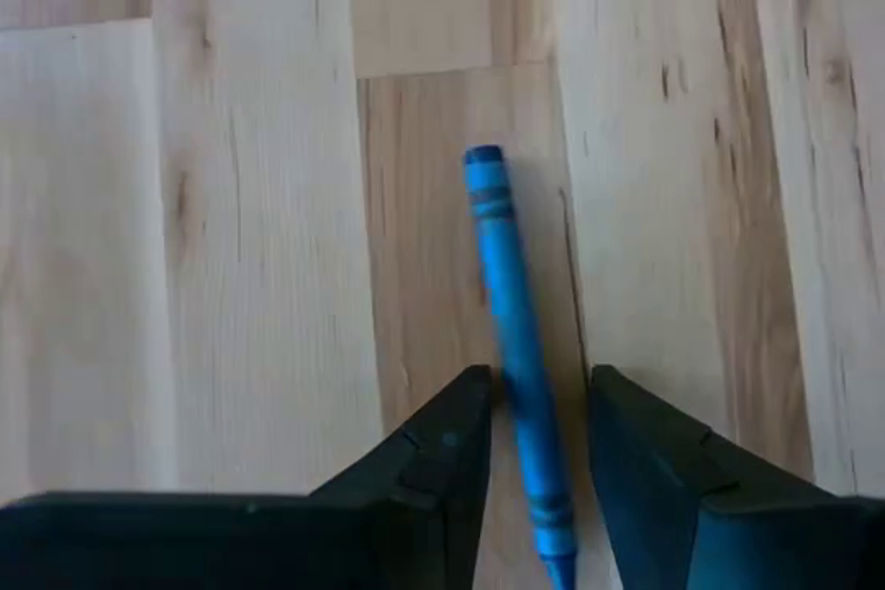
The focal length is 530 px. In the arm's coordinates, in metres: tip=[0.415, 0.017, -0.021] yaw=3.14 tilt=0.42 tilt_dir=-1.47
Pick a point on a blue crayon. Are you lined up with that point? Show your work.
Blue crayon: at (544, 472)
Spot straight below the gripper: (544, 392)
Offset right in the picture ≈ -0.001 m
Offset up in the picture ≈ -0.012 m
Picture right, in the arm's axes = (cos(yaw), sin(yaw)) = (cos(3.14), sin(3.14)) = (-1.000, 0.002)
Picture up, in the arm's axes = (-sin(yaw), cos(yaw)) = (-0.002, -1.000)
Move = offset right × picture right + offset up × picture up = -0.001 × (-1.000, 0.002) + (-0.012) × (-0.002, -1.000) = (0.001, 0.012) m
Goal = tip + move = (0.415, 0.017) + (0.001, 0.012) = (0.416, 0.029) m
Length of the move = √(0.001² + 0.012²) = 0.012 m
Lined up (within 0.02 m)? 0.012 < 0.02, so yes
